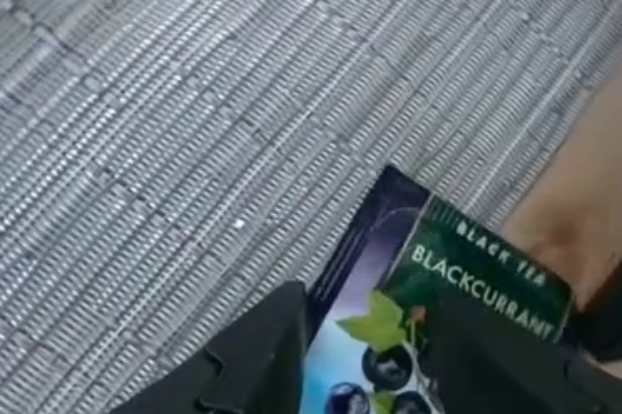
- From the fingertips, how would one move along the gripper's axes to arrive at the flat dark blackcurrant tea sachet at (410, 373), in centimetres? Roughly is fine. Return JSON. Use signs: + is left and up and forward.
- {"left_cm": -1, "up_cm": -1, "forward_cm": -1}
